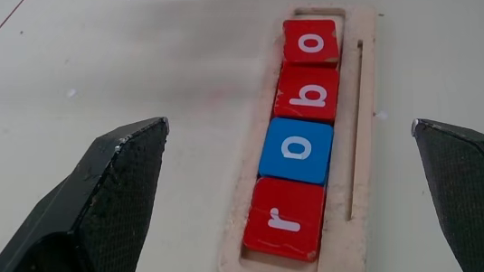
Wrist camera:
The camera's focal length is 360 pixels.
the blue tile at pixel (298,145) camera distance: 17 centimetres
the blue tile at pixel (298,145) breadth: 3 centimetres
